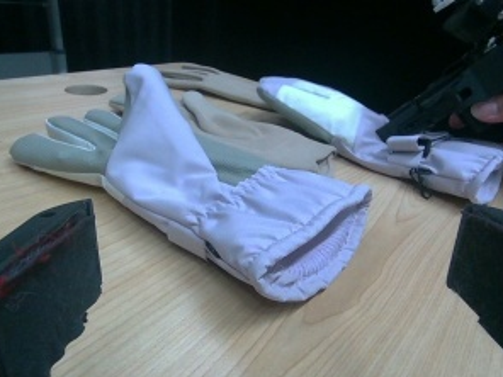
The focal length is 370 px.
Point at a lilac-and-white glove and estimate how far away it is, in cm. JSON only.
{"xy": [456, 165], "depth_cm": 28.5}
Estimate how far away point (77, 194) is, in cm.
24.6
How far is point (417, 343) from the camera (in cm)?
16.8
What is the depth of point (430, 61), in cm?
54.1
